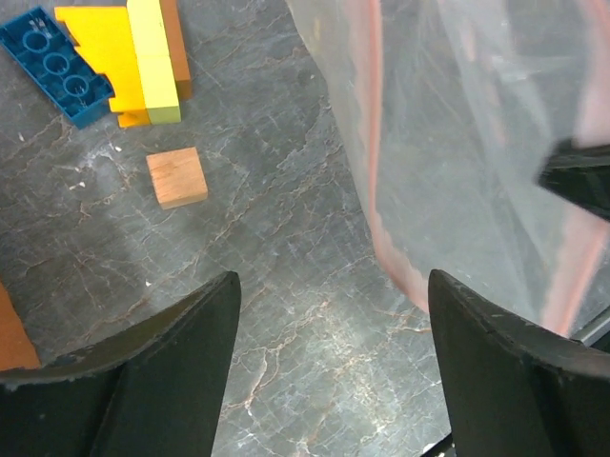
Is pixel (169, 136) less than 36 centimeters from the camera?
Yep.

Is pixel (434, 439) less than 14 centimeters from the camera?
Nope.

Is pixel (386, 419) less than 70 centimeters from the camera?
Yep.

Is pixel (450, 396) less than 19 centimeters from the camera?
Yep.

